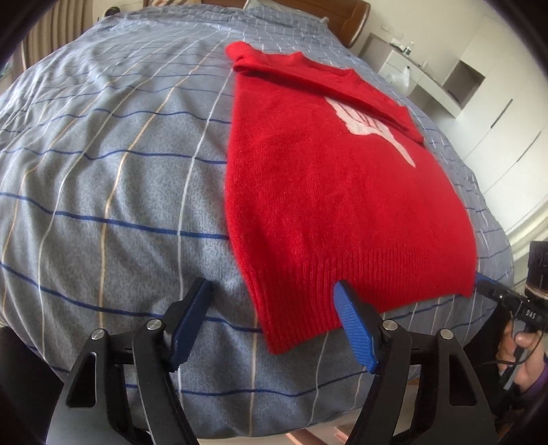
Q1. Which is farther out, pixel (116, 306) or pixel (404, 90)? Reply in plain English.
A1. Pixel (404, 90) sits farther back.

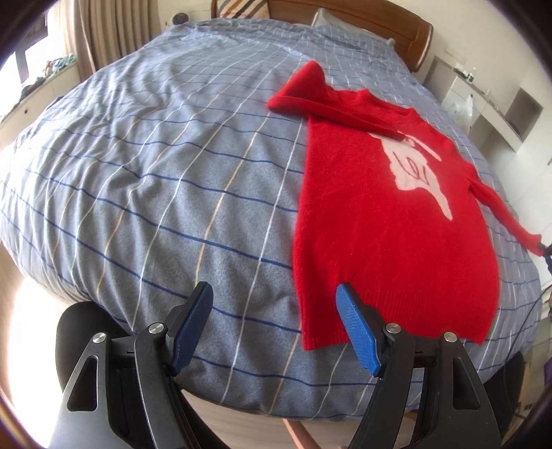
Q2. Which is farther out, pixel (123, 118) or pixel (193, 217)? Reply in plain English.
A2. Pixel (123, 118) sits farther back.

